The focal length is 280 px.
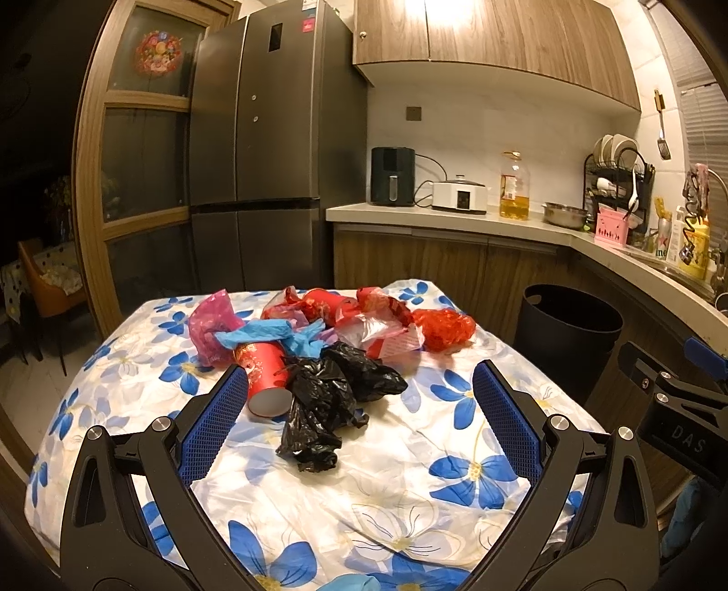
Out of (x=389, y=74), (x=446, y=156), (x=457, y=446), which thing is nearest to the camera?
(x=457, y=446)

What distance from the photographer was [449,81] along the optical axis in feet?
3.675

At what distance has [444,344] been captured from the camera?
1.320 ft

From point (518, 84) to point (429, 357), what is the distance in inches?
57.29

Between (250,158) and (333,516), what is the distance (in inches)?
45.23

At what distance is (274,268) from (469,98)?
54.41 inches

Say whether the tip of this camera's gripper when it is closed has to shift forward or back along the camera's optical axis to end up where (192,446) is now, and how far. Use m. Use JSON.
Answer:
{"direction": "back", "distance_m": 0.068}

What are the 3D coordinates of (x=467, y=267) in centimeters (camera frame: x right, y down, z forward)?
(40.6, -8.5, 100.7)

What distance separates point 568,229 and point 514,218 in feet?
0.968

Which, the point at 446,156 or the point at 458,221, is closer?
the point at 458,221

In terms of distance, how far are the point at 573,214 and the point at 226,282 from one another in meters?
1.738

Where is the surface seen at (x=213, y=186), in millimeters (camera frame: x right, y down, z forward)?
(-668, -468, 1070)

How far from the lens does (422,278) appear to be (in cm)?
107.4

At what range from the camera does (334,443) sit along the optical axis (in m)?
0.212

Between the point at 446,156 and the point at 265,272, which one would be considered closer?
the point at 265,272

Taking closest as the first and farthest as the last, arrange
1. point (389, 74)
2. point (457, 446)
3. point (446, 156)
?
point (457, 446) < point (389, 74) < point (446, 156)

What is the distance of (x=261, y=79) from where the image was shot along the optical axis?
32.72 inches

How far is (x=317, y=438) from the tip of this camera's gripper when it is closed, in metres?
0.131

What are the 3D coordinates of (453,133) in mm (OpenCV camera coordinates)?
(517, -865, 1309)

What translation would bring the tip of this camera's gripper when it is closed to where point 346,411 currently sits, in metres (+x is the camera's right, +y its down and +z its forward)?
(-0.013, 0.082, 0.117)

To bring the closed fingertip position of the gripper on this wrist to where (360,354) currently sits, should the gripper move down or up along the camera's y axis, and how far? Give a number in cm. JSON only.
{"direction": "down", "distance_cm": 3.6}

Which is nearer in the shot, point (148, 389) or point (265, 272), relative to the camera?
point (148, 389)

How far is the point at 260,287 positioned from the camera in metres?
1.163

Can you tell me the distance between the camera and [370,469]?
227mm

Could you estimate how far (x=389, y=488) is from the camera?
0.686 feet

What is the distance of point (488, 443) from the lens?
25.2 centimetres

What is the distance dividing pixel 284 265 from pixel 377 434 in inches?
36.08
